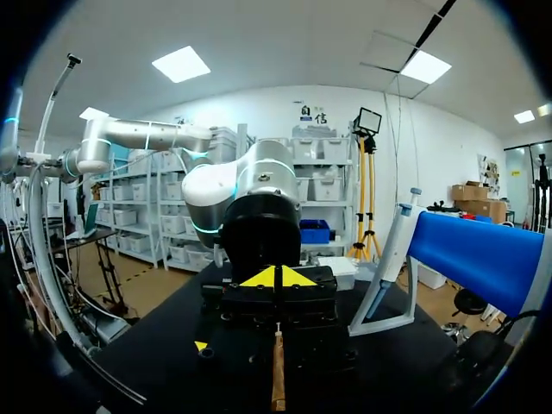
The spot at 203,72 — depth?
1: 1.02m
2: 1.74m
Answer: 2
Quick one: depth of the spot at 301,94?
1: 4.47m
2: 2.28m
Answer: 2
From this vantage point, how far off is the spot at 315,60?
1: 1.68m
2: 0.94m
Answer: 1
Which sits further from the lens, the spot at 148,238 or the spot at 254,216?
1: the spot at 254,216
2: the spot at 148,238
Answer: 2
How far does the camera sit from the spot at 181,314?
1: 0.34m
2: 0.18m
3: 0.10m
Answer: 1
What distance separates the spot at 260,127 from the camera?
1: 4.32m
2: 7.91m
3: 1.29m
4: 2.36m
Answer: 4
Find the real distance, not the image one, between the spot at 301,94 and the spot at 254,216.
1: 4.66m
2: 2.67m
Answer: 2
